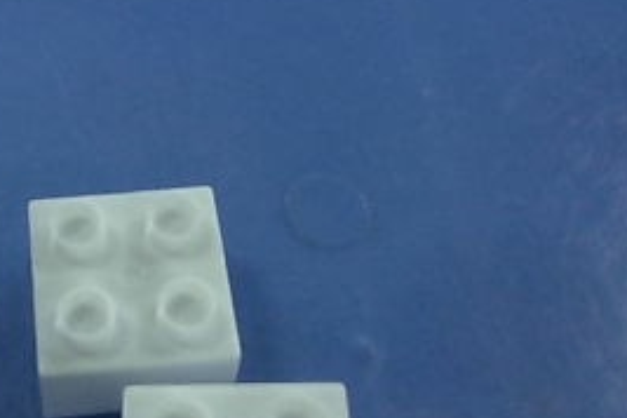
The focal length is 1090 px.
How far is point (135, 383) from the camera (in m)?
0.173
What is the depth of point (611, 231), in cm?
20.9
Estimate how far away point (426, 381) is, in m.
0.190
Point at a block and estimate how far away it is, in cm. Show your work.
Pixel: (130, 264)
Opposite edges: (33, 309), (227, 294)
Apparent size = sqrt((227 - 33)^2 + (309 - 294)^2) = 195 px
Actual size ≈ 3.1 cm
Depth = focal length * actual size / apparent size = 1090 * 3.1 / 195 = 17.3 cm
